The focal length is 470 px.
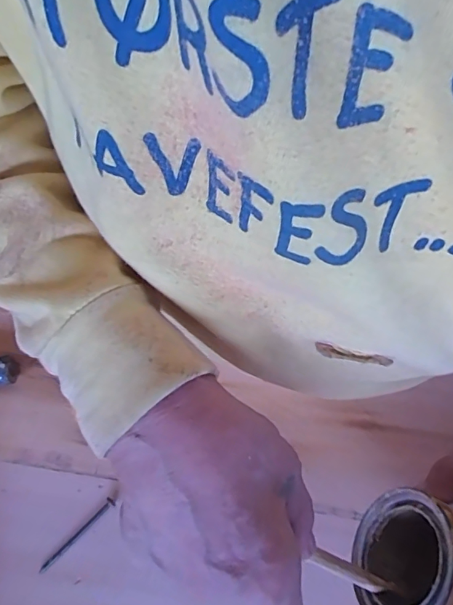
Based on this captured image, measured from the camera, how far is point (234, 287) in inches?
8.85

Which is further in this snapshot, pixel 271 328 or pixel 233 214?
pixel 271 328

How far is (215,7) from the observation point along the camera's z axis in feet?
0.351

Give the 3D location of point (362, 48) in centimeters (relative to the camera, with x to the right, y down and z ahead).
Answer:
(3.5, -6.5, 12.0)

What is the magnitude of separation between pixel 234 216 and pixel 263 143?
0.045 metres

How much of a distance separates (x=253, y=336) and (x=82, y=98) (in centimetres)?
13.8

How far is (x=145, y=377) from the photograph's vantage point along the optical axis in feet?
0.690

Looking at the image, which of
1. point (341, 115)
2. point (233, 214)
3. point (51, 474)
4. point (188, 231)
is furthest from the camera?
point (51, 474)

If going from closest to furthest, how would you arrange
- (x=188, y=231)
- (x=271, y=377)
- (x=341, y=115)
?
(x=341, y=115) < (x=188, y=231) < (x=271, y=377)

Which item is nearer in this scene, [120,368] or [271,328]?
[120,368]

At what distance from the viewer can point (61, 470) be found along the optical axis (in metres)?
0.381

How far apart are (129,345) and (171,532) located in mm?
89

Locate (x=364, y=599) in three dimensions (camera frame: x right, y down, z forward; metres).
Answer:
(0.091, 0.195, 0.310)

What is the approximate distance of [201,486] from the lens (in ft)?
0.689

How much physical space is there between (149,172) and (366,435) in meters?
0.308

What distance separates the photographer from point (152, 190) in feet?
0.599

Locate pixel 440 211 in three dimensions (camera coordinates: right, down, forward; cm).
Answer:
(7.3, -3.1, 16.0)

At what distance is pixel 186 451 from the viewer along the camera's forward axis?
209 mm

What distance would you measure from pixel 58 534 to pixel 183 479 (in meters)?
0.218

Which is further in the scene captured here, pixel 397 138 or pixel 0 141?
pixel 0 141

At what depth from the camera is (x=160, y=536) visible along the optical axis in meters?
0.222

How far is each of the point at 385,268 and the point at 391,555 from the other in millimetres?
270

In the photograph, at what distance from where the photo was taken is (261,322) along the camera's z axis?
0.236 meters
